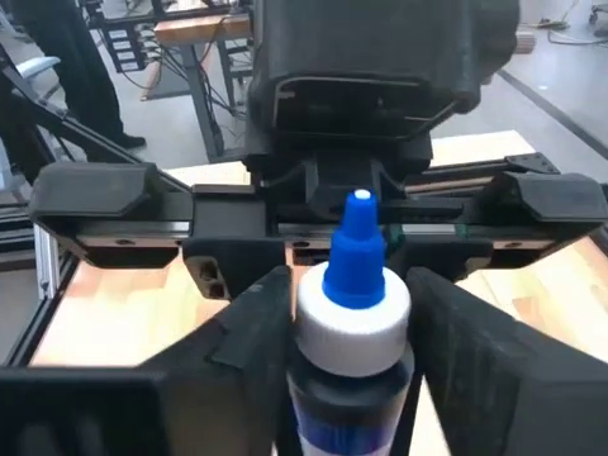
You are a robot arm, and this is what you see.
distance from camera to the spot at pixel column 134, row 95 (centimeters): 327.9
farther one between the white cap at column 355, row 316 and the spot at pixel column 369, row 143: spot at pixel column 369, row 143
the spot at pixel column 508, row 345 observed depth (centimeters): 6.5
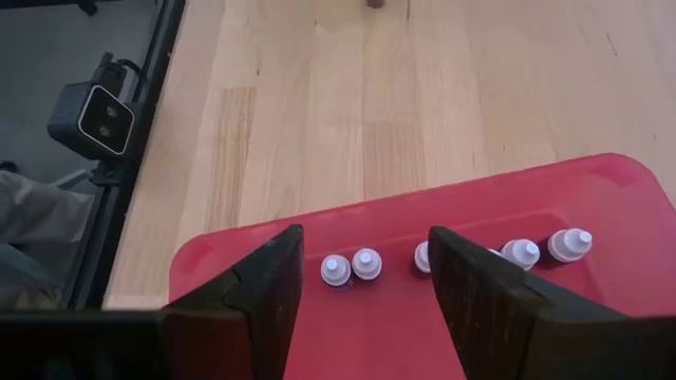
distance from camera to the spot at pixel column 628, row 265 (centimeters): 19.3
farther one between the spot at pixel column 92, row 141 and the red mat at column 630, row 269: spot at pixel column 92, row 141
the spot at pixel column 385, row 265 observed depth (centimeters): 23.3
